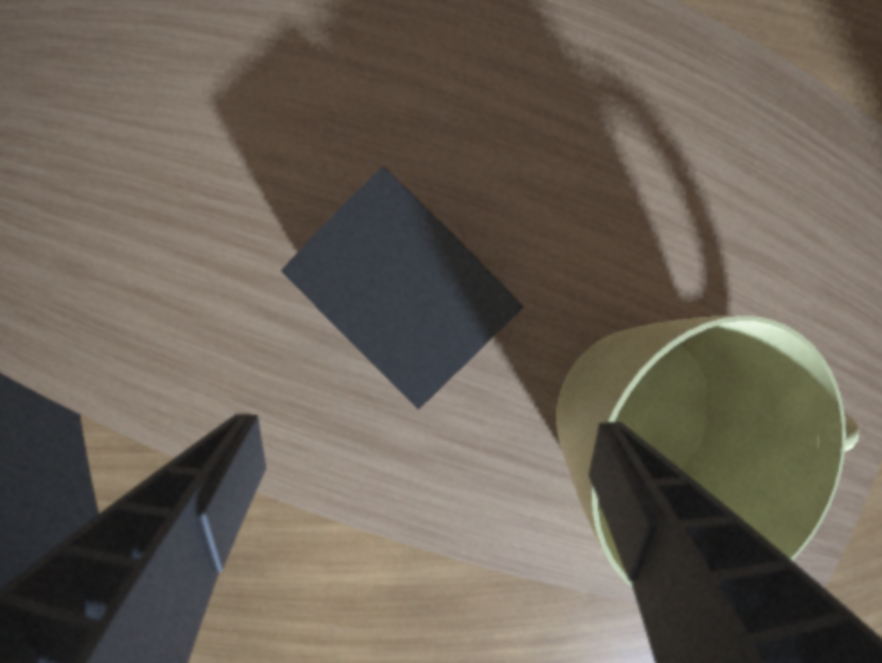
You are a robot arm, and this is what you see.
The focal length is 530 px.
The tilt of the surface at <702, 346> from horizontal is 83 deg.
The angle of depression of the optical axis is 87 deg.
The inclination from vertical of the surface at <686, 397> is 90 deg.
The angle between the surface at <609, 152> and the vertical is 90 deg.
